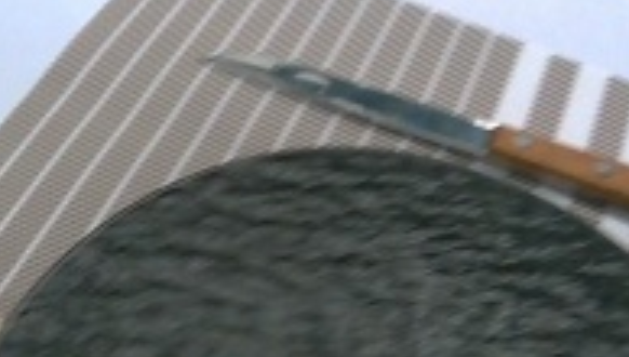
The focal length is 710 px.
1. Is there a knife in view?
yes
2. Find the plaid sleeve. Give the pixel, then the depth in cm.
I don't see any plaid sleeve in this image.
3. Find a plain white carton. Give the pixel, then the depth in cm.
I don't see any plain white carton in this image.
